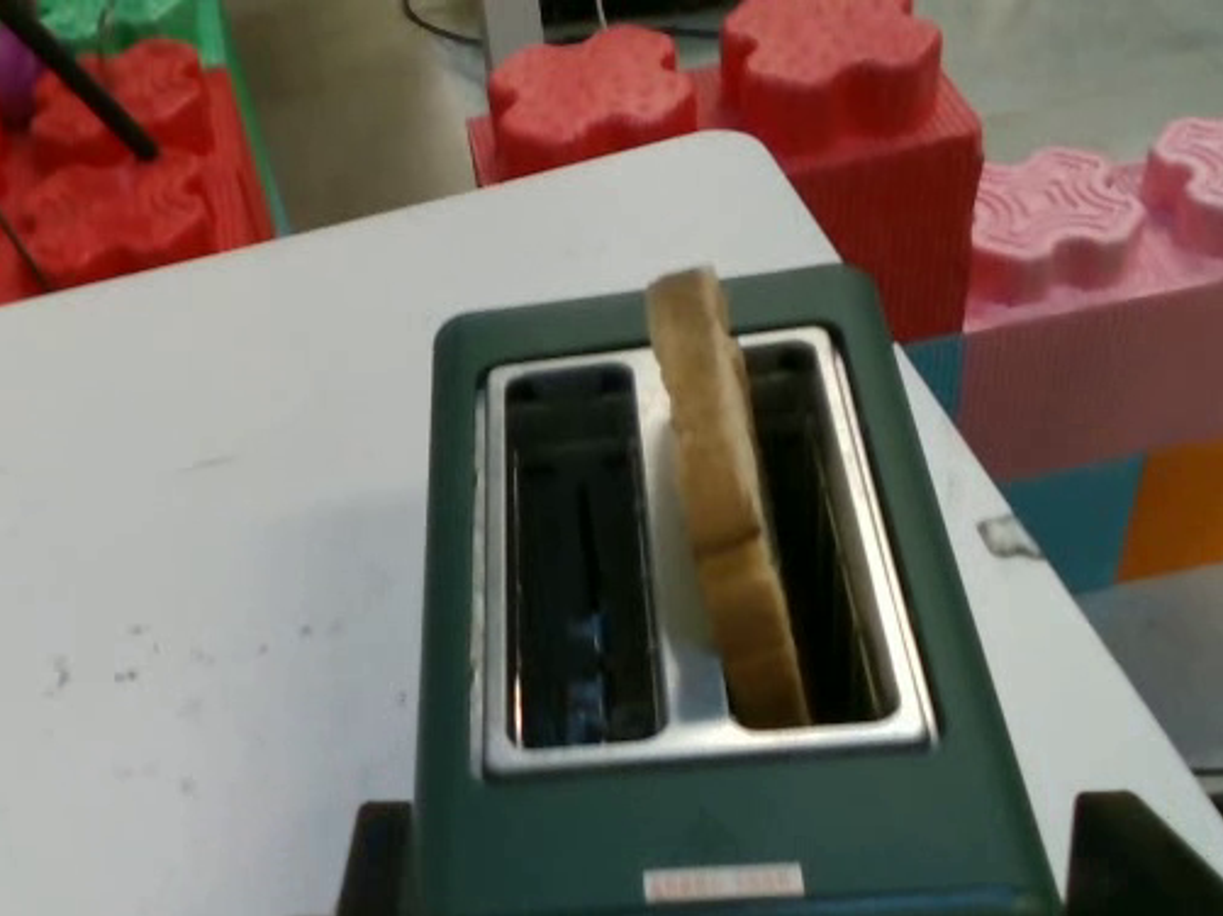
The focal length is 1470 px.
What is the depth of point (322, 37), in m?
2.188
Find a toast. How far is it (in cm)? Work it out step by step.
Location: (727, 524)
Opposite edges: (683, 510), (760, 495)
Apparent size = sqrt((760 - 683)^2 + (510 - 495)^2) = 78 px
Physical size ≈ 1.6 cm
Depth = focal length * physical size / apparent size = 1470 * 1.6 / 78 = 30.2 cm
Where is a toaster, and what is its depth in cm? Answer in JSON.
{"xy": [736, 841], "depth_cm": 29.2}
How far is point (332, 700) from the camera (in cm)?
54.0
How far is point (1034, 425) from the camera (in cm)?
107.9
